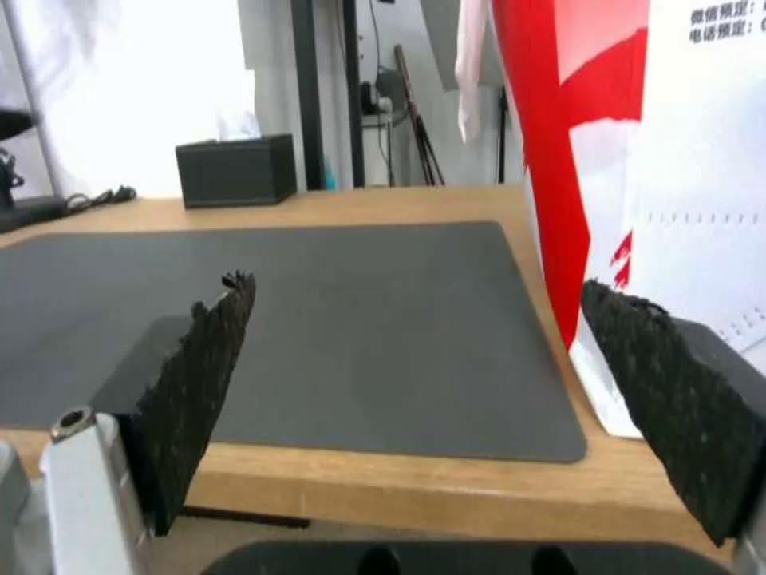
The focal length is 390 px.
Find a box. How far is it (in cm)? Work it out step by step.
Position in the image: (236, 168)
Opposite edges: (179, 178), (294, 167)
Size in pixels = √((294 - 179)² + (178 - 167)²) = 116 px
True size ≈ 22.8 cm
Distance from the camera = focal length · true size / size in pixels = 390 · 22.8 / 116 = 76.7 cm
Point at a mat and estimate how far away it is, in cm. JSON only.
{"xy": [343, 320], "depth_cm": 37.3}
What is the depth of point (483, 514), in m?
0.219
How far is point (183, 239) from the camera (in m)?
0.608
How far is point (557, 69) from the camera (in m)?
0.224
